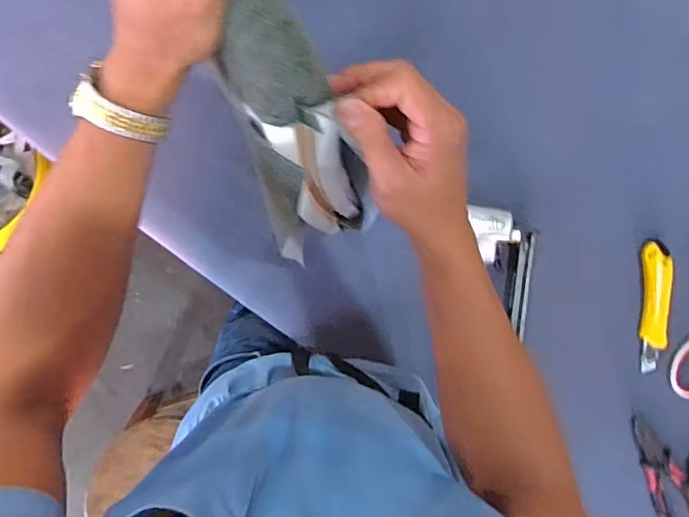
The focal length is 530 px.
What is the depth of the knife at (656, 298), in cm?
69.9
